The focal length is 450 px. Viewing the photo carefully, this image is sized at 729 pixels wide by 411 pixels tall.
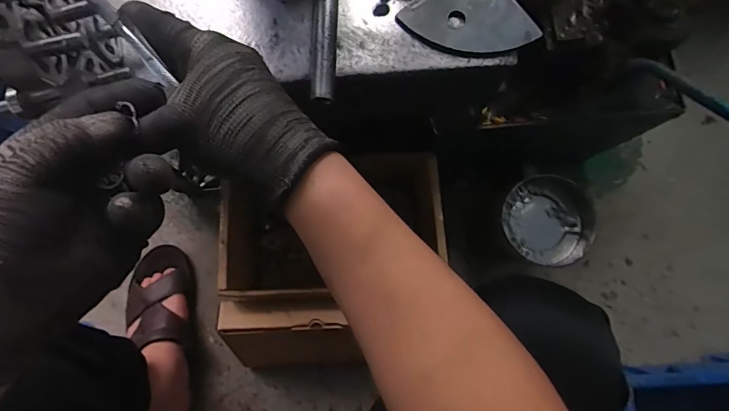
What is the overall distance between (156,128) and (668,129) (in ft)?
3.046

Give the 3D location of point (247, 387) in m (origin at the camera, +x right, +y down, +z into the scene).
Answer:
(-0.208, 0.322, 0.793)

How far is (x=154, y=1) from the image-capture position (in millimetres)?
410

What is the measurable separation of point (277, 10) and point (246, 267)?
488mm

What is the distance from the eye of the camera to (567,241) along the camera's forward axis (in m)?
0.668

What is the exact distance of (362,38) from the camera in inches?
16.18

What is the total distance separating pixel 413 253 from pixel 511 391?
0.093m

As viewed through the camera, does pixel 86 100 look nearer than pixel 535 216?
Yes

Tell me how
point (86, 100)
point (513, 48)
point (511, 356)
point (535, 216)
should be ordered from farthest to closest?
point (535, 216), point (513, 48), point (511, 356), point (86, 100)

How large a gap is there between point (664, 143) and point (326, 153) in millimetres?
828

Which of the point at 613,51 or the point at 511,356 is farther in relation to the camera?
the point at 613,51

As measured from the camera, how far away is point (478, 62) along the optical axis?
40.9 centimetres

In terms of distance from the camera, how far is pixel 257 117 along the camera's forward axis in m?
0.256

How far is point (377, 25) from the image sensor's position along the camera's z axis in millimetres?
414

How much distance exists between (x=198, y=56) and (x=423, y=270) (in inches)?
7.39

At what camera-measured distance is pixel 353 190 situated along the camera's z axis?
0.265 m

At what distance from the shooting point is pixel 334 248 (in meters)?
0.268

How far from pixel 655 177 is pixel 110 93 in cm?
90.5

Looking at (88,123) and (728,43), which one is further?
(728,43)

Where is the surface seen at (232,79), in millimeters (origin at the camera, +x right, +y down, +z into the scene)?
(-78, -74, 259)

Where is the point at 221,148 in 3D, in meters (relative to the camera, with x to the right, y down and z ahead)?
(-0.083, -0.033, 0.254)

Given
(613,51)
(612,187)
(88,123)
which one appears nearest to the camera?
(88,123)

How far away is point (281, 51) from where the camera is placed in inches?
15.96
